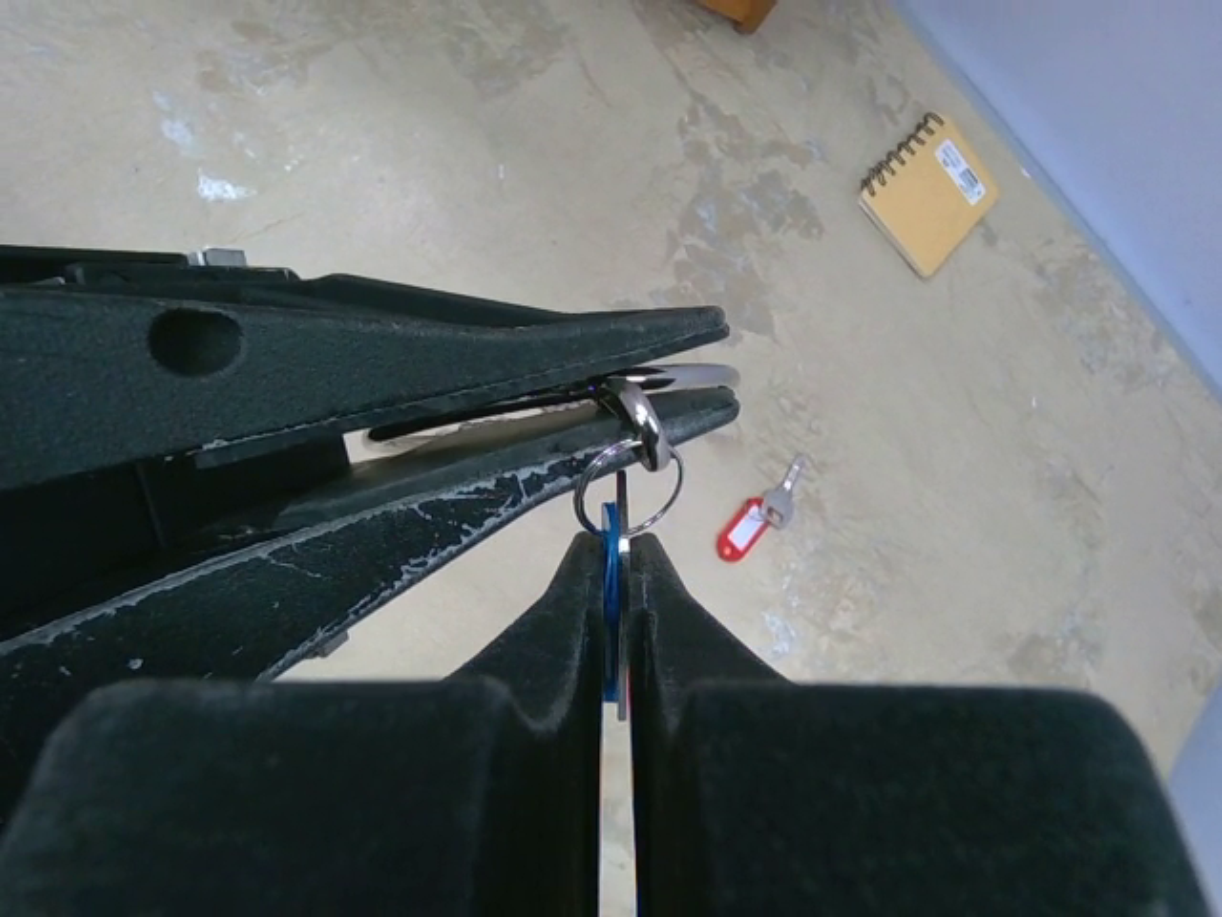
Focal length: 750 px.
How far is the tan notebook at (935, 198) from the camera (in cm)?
56.4
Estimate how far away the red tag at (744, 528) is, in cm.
50.0
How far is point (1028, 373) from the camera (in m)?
0.580
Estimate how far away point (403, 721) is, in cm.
3.3
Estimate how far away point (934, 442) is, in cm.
54.9
